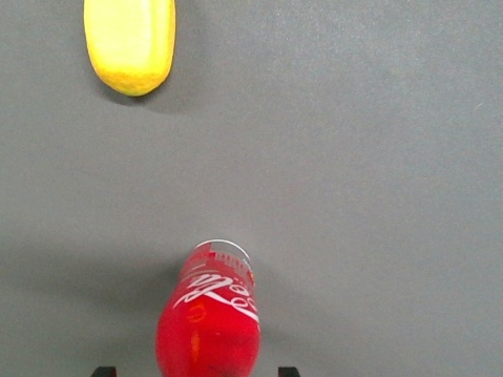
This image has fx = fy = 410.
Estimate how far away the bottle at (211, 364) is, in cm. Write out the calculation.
True span: about 3.7 cm
Endpoints: (158, 359), (251, 368)
Apparent span = sqrt((251 - 158)^2 + (368 - 359)^2) = 93 px
Depth = focal length * true span / apparent span = 410 * 3.7 / 93 = 16.3 cm
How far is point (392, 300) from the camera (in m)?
0.304
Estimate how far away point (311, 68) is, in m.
0.266
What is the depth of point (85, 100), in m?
0.274
